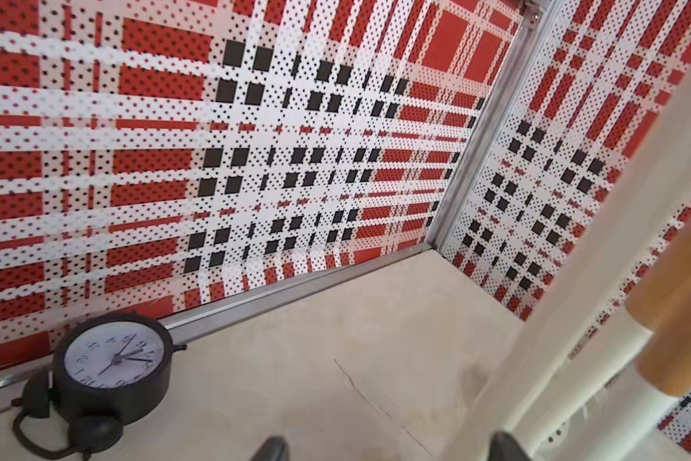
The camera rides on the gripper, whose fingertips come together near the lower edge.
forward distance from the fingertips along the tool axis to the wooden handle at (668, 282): 2 inches
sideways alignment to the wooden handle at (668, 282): 4 inches right
